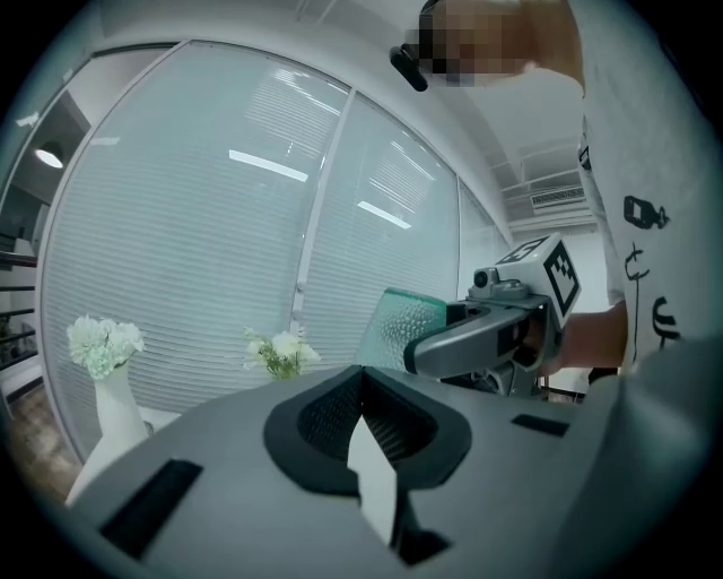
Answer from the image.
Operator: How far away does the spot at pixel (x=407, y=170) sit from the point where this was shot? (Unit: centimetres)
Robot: The camera is 90.0 centimetres from the spot at pixel (x=407, y=170).
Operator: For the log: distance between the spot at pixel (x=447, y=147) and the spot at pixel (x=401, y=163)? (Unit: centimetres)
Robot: Looks like 86.5 centimetres.
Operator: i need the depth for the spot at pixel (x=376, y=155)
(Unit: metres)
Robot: Depth: 0.777 metres.
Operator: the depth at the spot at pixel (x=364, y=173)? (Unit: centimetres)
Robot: Close to 73.1 centimetres.
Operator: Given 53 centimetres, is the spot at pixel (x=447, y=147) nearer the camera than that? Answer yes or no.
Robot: no
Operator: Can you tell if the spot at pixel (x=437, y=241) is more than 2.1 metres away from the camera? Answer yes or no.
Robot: no
